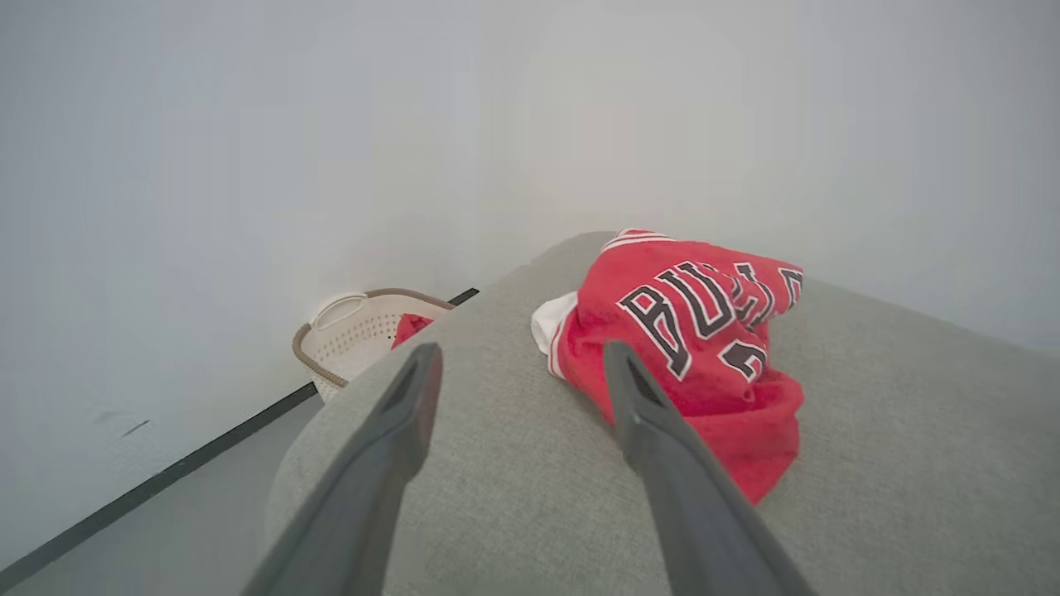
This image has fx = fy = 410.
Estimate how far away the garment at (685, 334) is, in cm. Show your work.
Actual size ≈ 14.6 cm
Endpoints: (585, 278), (801, 399)
Apparent size = √((801 − 585)² + (399 − 278)²) = 248 px
Distance = focal length × actual size ÷ apparent size = 410 × 14.6 ÷ 248 = 24.1 cm
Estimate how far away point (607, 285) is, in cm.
27.6
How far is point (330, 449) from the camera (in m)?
0.27
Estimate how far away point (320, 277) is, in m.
0.70
